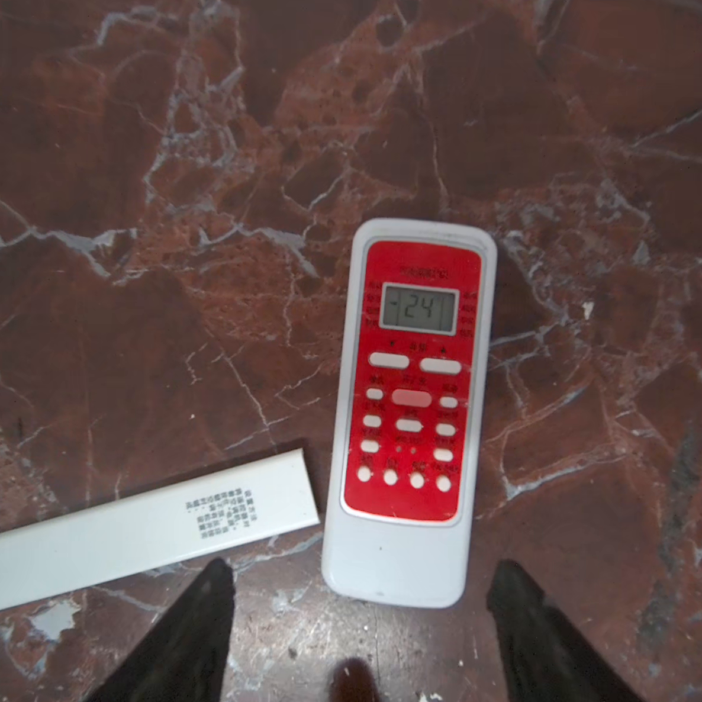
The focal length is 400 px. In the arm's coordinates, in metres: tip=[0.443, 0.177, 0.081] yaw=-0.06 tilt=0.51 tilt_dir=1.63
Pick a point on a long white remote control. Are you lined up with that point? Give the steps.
Long white remote control: pixel (421, 276)
Where the gripper would land: (362, 500)
Gap right in the image ≈ 0.022 m
Gap up in the image ≈ 0.077 m
Image right, in the arm's axes = (cos(yaw), sin(yaw)) = (cos(-0.06), sin(-0.06)) = (0.998, -0.060)
Image up, in the arm's axes = (-sin(yaw), cos(yaw)) = (0.060, 0.998)
Move = gap right × image right + gap up × image up = 0.022 × (0.998, -0.060) + 0.077 × (0.060, 0.998) = (0.027, 0.076) m
Goal = tip + move = (0.443, 0.177) + (0.027, 0.076) = (0.470, 0.253) m
Distance to move = √(0.027² + 0.076²) = 0.081 m
Lined up (within 0.02 m)? 0.081 ≥ 0.02, so no
